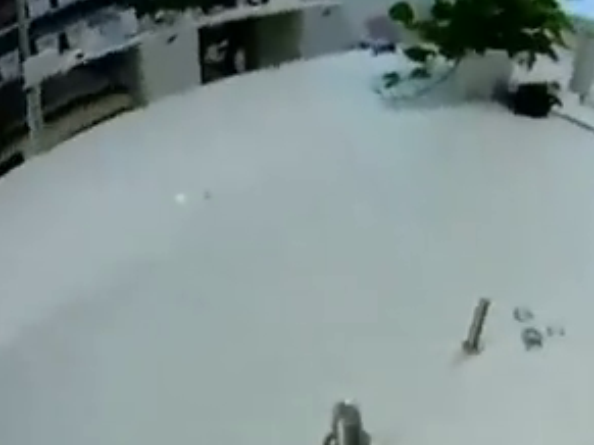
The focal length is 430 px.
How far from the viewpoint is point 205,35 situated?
388.2 centimetres

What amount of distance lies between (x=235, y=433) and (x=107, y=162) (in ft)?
2.198

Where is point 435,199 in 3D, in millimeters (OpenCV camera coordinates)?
(185, -35, 568)

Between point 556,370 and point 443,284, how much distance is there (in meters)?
0.147

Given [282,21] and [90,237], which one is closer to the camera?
[90,237]

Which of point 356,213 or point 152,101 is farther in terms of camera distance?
point 152,101

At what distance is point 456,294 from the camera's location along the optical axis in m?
0.412

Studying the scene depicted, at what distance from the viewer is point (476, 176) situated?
620 mm

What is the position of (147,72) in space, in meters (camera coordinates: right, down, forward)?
(-1.153, -1.129, 2.945)

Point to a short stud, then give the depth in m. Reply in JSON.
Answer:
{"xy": [348, 437], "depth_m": 0.250}

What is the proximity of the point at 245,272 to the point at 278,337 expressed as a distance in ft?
0.344

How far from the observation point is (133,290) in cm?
47.6

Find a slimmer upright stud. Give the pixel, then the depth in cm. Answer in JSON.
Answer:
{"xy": [476, 323], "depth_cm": 33.0}

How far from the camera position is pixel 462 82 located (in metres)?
0.912

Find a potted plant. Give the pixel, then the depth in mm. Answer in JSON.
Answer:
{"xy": [484, 13], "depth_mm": 807}

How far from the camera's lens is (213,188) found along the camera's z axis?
644 mm

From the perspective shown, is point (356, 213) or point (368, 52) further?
point (368, 52)

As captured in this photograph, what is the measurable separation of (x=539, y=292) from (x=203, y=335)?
351 millimetres

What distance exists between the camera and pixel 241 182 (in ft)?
2.131

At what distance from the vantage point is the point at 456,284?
1.390 feet

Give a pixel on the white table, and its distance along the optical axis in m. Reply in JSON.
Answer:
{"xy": [168, 282], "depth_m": 0.479}
